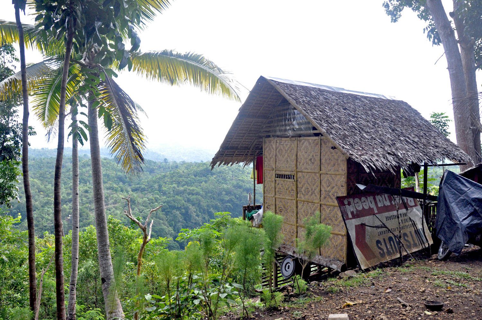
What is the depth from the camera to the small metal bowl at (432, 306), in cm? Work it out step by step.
Edges: (424, 304), (443, 305)
True span across the view ≈ 24.0 cm
Span in the image = √((443 − 424)² + (305 − 304)²) = 19 px
Focal length ≈ 320 px
Depth = focal length × true span / span in the image = 320 × 24.0 / 19 = 404.2 cm
